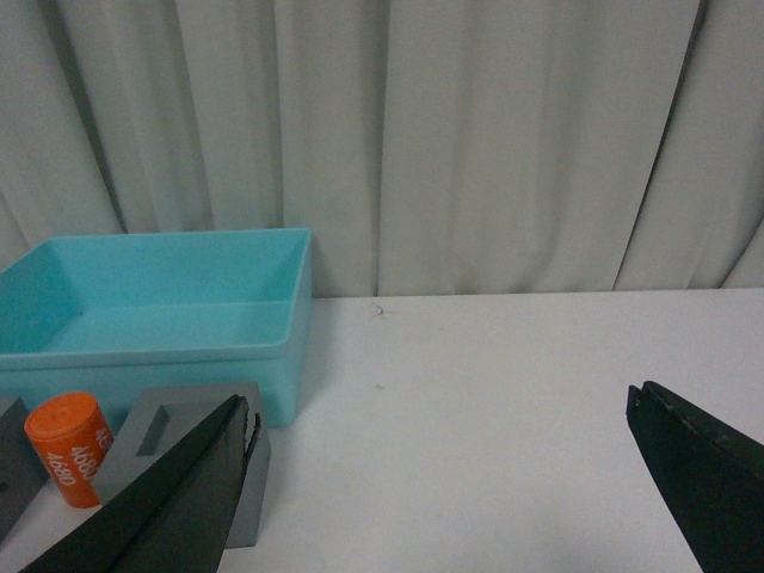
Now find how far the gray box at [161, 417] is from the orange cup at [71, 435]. approx 60 mm
